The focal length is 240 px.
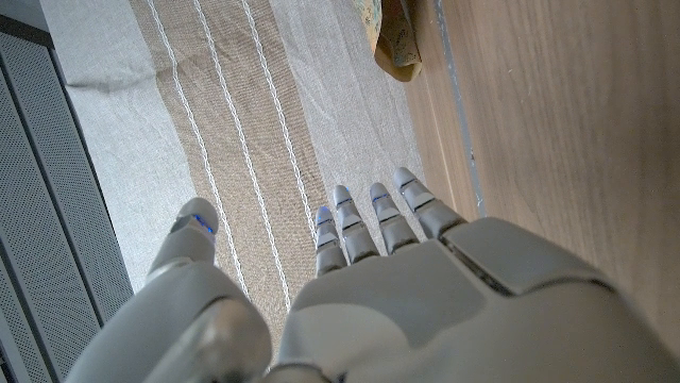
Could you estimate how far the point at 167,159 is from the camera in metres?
0.61

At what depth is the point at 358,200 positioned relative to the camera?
55.0 cm

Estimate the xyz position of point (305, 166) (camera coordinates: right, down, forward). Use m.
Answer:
(-0.069, -0.066, 0.559)

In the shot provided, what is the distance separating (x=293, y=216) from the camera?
57.5cm

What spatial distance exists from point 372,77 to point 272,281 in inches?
19.91

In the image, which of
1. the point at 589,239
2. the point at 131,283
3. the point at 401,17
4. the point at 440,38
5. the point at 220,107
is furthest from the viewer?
the point at 131,283

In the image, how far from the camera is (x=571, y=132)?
129 mm

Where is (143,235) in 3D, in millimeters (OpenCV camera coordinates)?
(-518, 97, 643)

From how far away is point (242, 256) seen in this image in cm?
60.5

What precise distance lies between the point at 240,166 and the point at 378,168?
0.34m

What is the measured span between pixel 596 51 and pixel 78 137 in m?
1.87

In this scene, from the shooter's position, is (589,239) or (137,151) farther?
(137,151)

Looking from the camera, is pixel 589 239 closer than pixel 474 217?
Yes

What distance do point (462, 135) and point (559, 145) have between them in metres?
0.14

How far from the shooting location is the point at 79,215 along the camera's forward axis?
1.17 metres

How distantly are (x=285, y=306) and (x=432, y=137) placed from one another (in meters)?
0.50

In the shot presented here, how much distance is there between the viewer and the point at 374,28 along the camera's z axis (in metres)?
0.29

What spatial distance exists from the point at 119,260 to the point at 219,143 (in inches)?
46.74

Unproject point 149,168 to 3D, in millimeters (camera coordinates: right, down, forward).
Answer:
(-484, -68, 618)

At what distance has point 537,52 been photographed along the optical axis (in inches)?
5.42

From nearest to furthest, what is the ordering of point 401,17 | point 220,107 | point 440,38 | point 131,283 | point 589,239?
point 589,239
point 440,38
point 401,17
point 220,107
point 131,283

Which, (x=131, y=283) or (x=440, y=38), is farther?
(x=131, y=283)

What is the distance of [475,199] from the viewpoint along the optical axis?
0.916ft
